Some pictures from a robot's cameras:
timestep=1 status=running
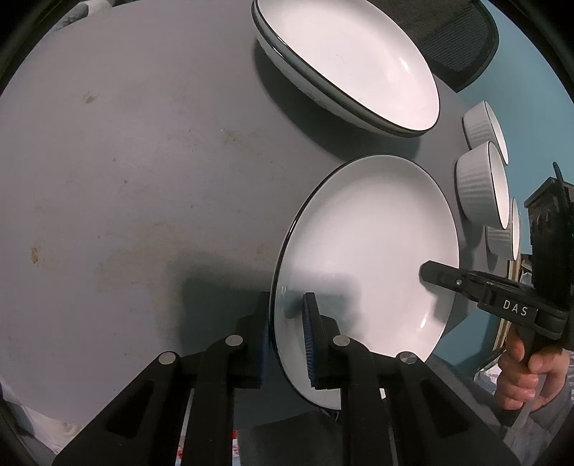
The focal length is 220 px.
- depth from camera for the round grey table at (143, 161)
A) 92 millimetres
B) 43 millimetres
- A) 92 millimetres
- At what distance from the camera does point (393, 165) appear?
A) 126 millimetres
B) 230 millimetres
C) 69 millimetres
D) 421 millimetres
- A) 126 millimetres
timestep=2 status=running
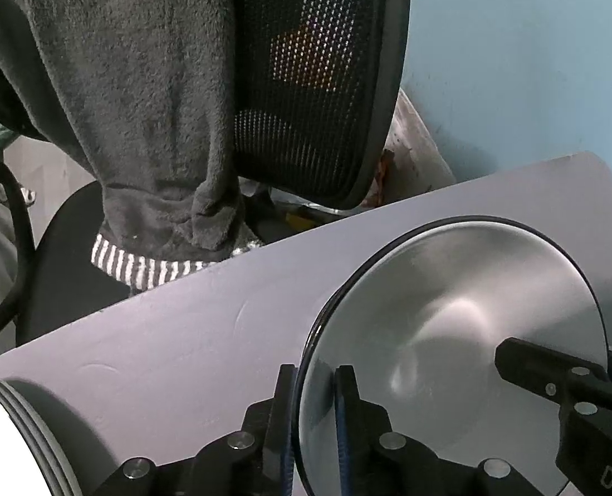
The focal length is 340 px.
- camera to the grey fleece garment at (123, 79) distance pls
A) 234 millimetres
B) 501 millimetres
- A) 234 millimetres
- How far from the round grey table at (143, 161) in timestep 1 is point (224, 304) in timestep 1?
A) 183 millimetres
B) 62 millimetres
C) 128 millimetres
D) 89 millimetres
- D) 89 millimetres
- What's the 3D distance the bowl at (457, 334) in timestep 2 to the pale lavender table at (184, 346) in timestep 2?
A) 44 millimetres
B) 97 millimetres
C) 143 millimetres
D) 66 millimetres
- C) 143 millimetres
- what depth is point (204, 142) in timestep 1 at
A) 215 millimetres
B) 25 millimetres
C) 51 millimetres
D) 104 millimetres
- D) 104 millimetres
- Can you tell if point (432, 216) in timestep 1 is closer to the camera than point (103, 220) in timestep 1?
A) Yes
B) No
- B) No
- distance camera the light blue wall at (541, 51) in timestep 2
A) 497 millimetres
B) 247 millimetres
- B) 247 millimetres
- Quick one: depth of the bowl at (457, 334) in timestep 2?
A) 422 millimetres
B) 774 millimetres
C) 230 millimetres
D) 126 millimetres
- D) 126 millimetres
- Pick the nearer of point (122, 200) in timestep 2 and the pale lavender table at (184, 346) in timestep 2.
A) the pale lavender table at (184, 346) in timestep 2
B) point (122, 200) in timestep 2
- A) the pale lavender table at (184, 346) in timestep 2
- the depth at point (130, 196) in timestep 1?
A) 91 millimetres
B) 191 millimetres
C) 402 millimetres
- A) 91 millimetres
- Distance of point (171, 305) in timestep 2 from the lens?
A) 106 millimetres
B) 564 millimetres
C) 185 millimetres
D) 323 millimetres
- C) 185 millimetres
